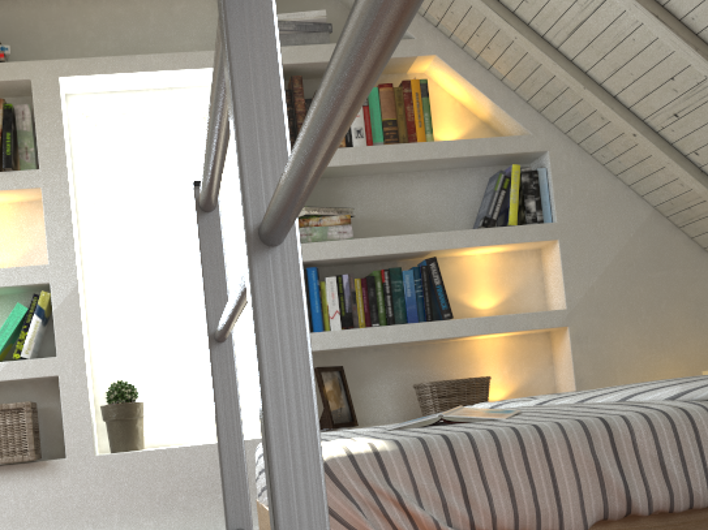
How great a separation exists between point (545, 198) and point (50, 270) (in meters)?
1.81

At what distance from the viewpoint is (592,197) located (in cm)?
428

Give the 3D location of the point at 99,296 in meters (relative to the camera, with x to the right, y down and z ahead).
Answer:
(-0.94, 0.12, 4.23)

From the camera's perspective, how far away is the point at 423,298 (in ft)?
13.7

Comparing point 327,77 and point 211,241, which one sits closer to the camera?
point 327,77

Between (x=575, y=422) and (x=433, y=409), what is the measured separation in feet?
6.06

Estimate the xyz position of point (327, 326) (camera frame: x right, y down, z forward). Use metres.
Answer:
(-0.09, 0.22, 4.11)

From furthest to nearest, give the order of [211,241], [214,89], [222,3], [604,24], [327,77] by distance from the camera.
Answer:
1. [604,24]
2. [211,241]
3. [214,89]
4. [222,3]
5. [327,77]

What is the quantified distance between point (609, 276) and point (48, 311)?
80.2 inches

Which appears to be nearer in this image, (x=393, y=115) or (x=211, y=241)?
(x=211, y=241)

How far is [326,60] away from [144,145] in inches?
31.0

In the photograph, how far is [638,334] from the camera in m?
4.24

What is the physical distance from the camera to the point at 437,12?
13.7 ft

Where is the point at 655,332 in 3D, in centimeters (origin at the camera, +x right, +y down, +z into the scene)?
(111, 25, 425)

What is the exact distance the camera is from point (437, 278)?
13.7ft

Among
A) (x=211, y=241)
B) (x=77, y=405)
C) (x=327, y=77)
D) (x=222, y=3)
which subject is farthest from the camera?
(x=77, y=405)

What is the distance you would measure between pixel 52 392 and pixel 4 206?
70cm

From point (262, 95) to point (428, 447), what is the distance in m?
1.56

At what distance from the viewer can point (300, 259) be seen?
683 millimetres

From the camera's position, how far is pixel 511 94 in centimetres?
429

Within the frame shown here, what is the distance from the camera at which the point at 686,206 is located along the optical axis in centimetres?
413

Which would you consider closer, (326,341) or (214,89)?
(214,89)

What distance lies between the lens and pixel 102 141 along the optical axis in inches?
171
